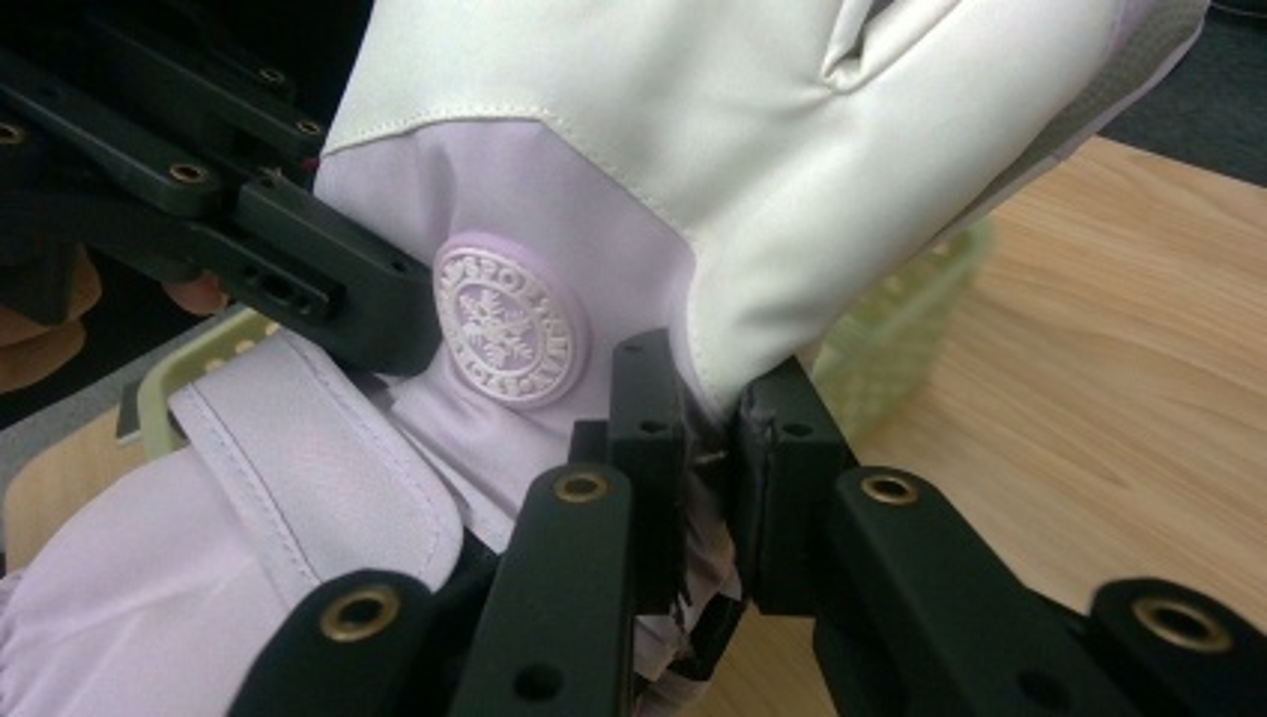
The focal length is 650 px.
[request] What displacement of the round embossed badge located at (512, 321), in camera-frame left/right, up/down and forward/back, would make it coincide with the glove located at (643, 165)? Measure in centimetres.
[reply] right by 2.0; up by 2.1; back by 1.2
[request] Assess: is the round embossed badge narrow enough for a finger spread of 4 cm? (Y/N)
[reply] Y
